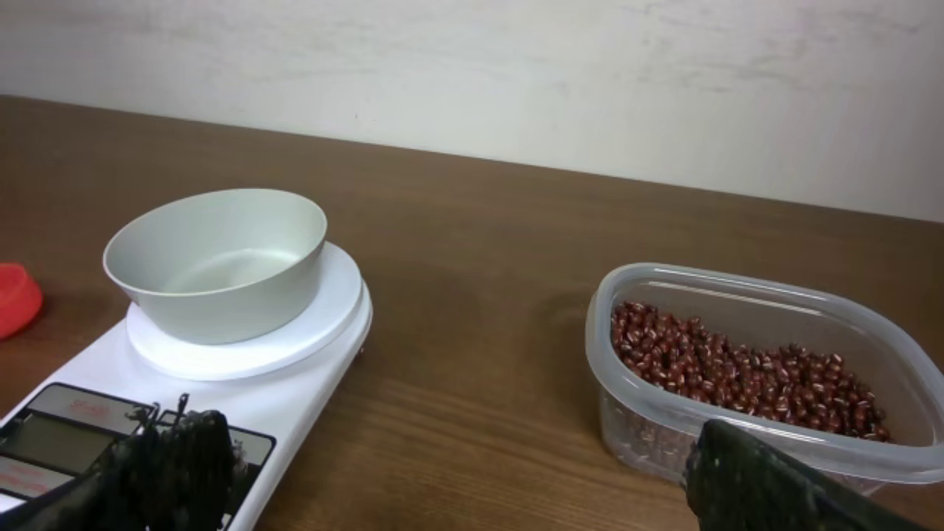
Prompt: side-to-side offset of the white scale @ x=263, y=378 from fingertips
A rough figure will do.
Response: left: 0.12 m

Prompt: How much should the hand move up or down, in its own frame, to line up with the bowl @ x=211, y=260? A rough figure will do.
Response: down: 0.06 m

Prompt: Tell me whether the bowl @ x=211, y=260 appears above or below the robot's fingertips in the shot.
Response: above

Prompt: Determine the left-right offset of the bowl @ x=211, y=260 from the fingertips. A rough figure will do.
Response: left: 0.18 m

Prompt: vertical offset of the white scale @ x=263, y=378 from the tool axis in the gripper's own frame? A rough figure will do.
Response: down: 0.10 m

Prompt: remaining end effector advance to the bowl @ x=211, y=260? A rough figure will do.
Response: ~0.23 m

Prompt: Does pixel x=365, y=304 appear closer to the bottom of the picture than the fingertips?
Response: no

